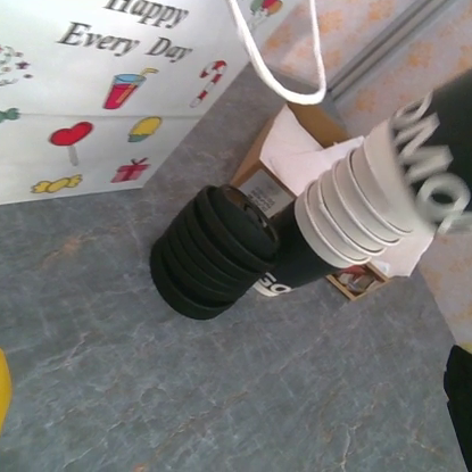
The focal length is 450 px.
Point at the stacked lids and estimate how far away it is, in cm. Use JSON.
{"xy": [207, 253], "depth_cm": 34.4}
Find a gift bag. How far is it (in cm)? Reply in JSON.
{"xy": [32, 77], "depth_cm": 23.6}
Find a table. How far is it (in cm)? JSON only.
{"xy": [203, 395], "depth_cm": 35.4}
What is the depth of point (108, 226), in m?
0.385
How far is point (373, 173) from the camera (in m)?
0.339
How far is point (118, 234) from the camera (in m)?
0.387
